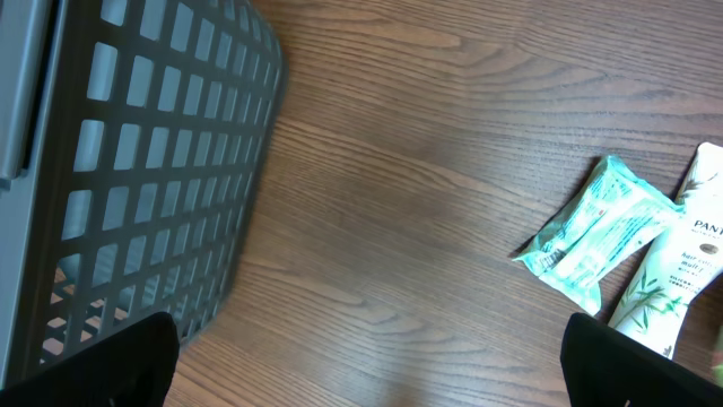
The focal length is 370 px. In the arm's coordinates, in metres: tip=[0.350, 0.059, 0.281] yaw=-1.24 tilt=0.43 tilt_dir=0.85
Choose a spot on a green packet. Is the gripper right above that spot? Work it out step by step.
Green packet: pixel (618, 214)
Spot straight below the gripper: (425, 215)
Error right in the image ≈ 0.162 m
Error up in the image ≈ 0.010 m
Image right, in the arm's axes = (cos(yaw), sin(yaw)) = (cos(-1.24), sin(-1.24)) = (0.325, -0.946)
Image up, in the arm's axes = (-sin(yaw), cos(yaw)) = (0.946, 0.325)
Move = error right * image right + error up * image up = 0.162 * (0.325, -0.946) + 0.010 * (0.946, 0.325) = (0.062, -0.150) m
Goal = tip + move = (0.350, 0.059) + (0.062, -0.150) = (0.412, -0.091) m
Length of the move = sqrt(0.062^2 + (-0.150)^2) = 0.162 m
Lined up (within 0.02 m)? 0.162 >= 0.02, so no
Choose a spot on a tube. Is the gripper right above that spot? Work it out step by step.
Tube: pixel (681, 266)
Spot straight below the gripper: (425, 215)
Error right in the image ≈ 0.207 m
Error up in the image ≈ -0.030 m
Image right, in the arm's axes = (cos(yaw), sin(yaw)) = (cos(-1.24), sin(-1.24)) = (0.325, -0.946)
Image up, in the arm's axes = (-sin(yaw), cos(yaw)) = (0.946, 0.325)
Move = error right * image right + error up * image up = 0.207 * (0.325, -0.946) + (-0.030) * (0.946, 0.325) = (0.039, -0.206) m
Goal = tip + move = (0.350, 0.059) + (0.039, -0.206) = (0.389, -0.147) m
Length of the move = sqrt(0.039^2 + (-0.206)^2) = 0.210 m
Lined up (within 0.02 m)? 0.210 >= 0.02, so no
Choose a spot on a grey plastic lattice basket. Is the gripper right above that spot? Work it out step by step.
Grey plastic lattice basket: pixel (159, 72)
Spot straight below the gripper: (425, 215)
Error right in the image ≈ -0.136 m
Error up in the image ≈ 0.097 m
Image right, in the arm's axes = (cos(yaw), sin(yaw)) = (cos(-1.24), sin(-1.24)) = (0.325, -0.946)
Image up, in the arm's axes = (-sin(yaw), cos(yaw)) = (0.946, 0.325)
Move = error right * image right + error up * image up = -0.136 * (0.325, -0.946) + 0.097 * (0.946, 0.325) = (0.048, 0.160) m
Goal = tip + move = (0.350, 0.059) + (0.048, 0.160) = (0.398, 0.219) m
Length of the move = sqrt(0.048^2 + 0.160^2) = 0.167 m
Lined up (within 0.02 m)? 0.167 >= 0.02, so no
